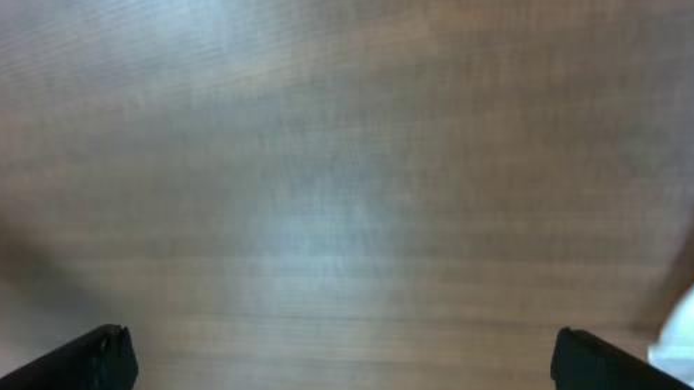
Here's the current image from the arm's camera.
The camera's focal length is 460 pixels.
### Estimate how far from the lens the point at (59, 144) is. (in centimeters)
23.8 centimeters or so.

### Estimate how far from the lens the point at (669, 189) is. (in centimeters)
15.7 centimeters or so.

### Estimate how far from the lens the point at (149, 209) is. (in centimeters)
24.2 centimeters or so.

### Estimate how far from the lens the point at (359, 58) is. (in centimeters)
16.6 centimeters or so.

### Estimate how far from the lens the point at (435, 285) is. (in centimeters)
20.9 centimeters or so.

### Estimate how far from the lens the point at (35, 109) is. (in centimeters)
23.1 centimeters or so.

